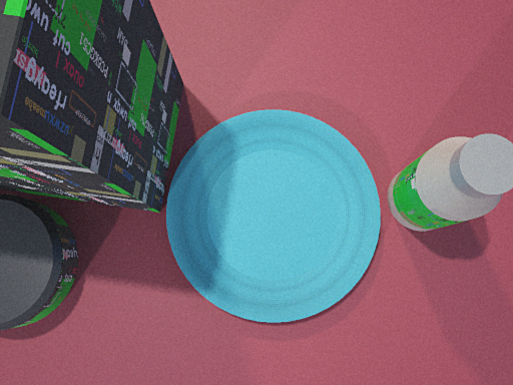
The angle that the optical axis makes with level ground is 80 degrees.
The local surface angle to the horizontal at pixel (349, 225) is 20 degrees.
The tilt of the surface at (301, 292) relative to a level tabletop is 21 degrees.
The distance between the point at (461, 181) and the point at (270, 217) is 5.3 inches.
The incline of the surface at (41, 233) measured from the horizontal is 1 degree.
